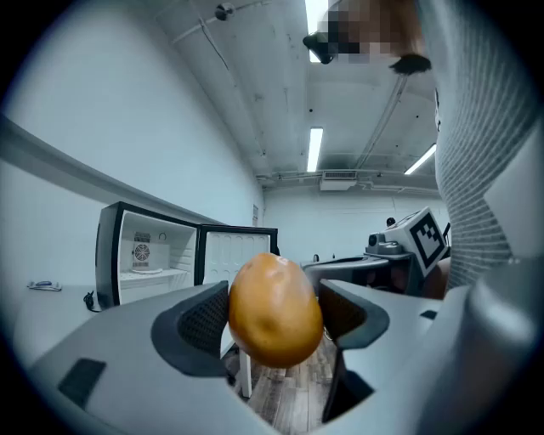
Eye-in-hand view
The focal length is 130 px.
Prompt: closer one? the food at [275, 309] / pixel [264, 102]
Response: The food at [275, 309]

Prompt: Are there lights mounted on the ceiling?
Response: Yes, there are.

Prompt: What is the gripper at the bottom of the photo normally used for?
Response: It is normally used for grasping and holding objects.

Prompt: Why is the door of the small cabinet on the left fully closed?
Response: The door of the small cabinet is not closed; it is standing open.

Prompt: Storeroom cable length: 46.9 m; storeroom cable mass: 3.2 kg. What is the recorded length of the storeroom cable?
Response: 46.9 m

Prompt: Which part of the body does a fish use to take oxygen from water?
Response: A fish uses its gills to take oxygen from water.

